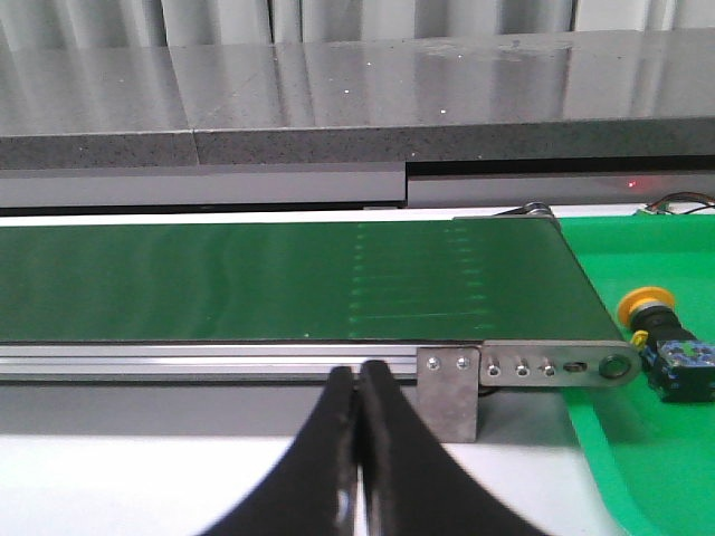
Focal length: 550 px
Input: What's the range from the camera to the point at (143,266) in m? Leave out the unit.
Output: 0.382
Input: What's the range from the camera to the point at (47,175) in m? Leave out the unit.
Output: 0.617
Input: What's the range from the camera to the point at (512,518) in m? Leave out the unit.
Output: 0.063
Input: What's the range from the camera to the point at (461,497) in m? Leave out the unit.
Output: 0.068
